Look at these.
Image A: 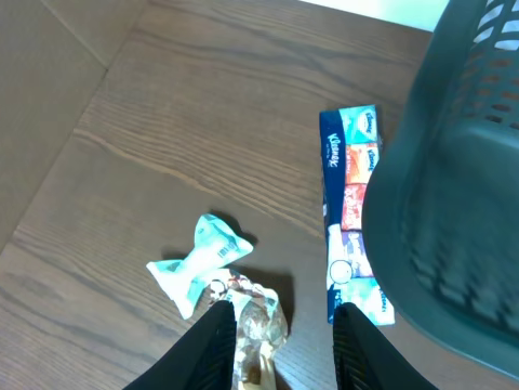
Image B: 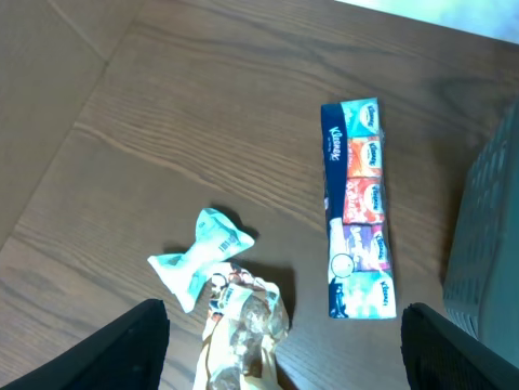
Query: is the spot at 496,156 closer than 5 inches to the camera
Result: No.
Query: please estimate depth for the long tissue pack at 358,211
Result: About 15.8 inches.
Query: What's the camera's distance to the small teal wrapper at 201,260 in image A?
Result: About 17.9 inches.
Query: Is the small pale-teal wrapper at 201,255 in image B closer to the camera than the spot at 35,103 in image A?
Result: Yes.
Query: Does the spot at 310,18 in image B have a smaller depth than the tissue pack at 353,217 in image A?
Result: No.
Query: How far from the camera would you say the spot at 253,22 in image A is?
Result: About 23.2 inches.
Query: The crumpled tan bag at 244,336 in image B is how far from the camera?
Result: About 16.4 inches.
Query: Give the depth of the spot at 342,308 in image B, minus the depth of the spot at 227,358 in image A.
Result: 11.7 inches.
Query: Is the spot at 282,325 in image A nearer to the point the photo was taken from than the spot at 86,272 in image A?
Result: Yes.
